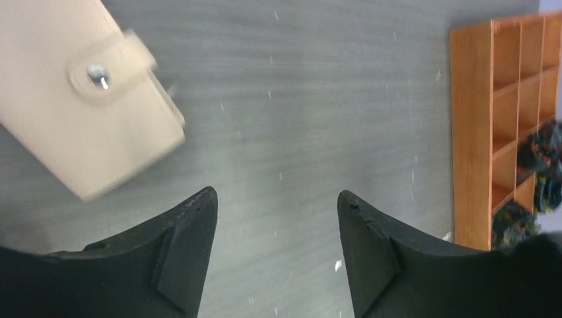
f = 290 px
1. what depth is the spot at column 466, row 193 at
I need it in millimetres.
415 millimetres
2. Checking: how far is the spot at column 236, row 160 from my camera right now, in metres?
0.227 metres
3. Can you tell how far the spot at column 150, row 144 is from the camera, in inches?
6.7 inches
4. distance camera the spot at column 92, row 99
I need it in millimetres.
150 millimetres
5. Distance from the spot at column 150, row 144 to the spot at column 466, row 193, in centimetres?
43.1 centimetres
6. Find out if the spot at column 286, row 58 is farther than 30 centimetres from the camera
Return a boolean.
False
